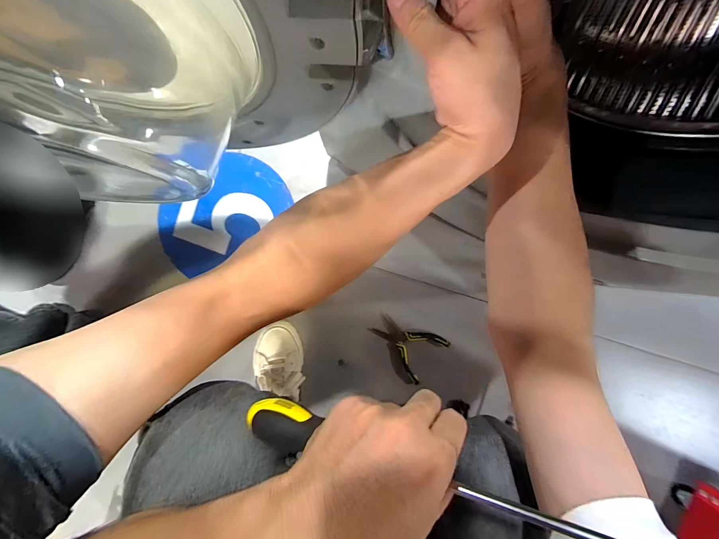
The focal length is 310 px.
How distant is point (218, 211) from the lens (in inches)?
26.85

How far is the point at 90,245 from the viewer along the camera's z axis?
2.249 feet

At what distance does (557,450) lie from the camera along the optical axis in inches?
9.08

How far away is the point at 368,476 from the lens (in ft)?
0.522

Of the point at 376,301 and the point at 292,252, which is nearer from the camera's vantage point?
the point at 292,252

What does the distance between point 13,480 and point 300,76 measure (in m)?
0.339

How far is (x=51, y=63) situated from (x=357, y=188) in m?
0.251

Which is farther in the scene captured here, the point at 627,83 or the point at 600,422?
the point at 627,83

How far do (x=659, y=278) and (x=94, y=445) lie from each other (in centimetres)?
62.8

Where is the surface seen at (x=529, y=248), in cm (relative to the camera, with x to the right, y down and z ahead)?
(14.9, -1.8, 27.4)

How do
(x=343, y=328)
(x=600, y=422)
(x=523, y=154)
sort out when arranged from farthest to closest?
(x=343, y=328) > (x=523, y=154) > (x=600, y=422)

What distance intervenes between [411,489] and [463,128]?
0.754ft

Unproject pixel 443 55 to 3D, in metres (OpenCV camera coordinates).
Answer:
(0.054, -0.137, 0.199)

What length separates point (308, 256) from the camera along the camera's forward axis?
0.874 feet

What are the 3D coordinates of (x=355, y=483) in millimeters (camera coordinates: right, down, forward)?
(-2, 108, 158)

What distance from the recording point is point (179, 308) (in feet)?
0.832

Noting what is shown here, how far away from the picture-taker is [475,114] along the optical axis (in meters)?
0.218

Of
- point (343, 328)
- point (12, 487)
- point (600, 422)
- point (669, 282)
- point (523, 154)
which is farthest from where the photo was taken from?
point (343, 328)

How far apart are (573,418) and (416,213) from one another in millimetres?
196

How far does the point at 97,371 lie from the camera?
0.712 ft

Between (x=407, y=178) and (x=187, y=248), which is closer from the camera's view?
(x=407, y=178)

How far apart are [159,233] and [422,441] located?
0.727m

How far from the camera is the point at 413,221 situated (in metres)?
0.255
